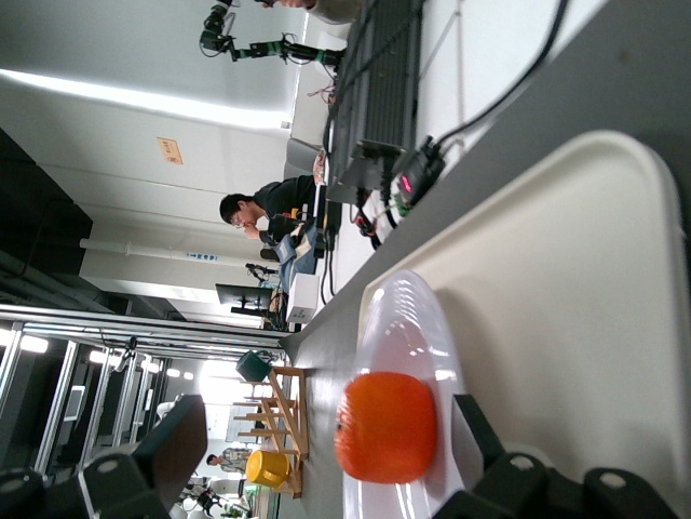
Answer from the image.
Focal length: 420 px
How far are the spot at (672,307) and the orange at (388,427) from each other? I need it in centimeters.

It's about 17.0 cm.

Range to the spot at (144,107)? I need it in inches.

129.5 in from the camera.

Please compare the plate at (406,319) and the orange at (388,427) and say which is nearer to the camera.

That's the orange.

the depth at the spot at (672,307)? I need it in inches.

The camera is 4.8 in from the spot at (672,307).

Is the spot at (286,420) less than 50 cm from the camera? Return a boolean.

False

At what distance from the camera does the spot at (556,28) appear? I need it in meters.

0.212 m.

